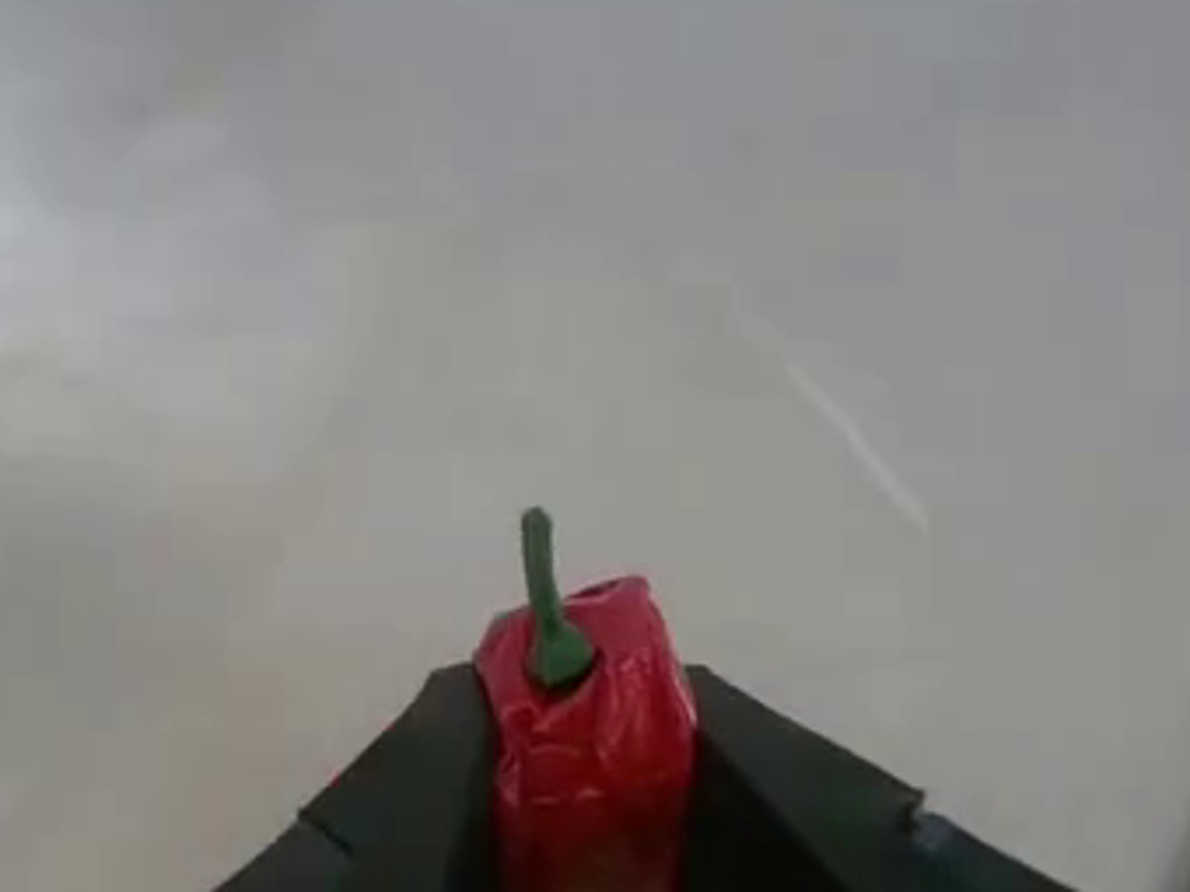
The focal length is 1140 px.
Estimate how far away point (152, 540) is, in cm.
16.9
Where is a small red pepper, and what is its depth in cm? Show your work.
Position in the image: (579, 666)
Edges: (502, 742), (694, 725)
Apparent size = √((694 - 502)² + (742 - 725)²) = 193 px
Real size ≈ 1.5 cm
Distance from the camera = focal length · real size / apparent size = 1140 · 1.5 / 193 = 8.9 cm
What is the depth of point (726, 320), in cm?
21.4
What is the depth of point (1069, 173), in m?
0.26
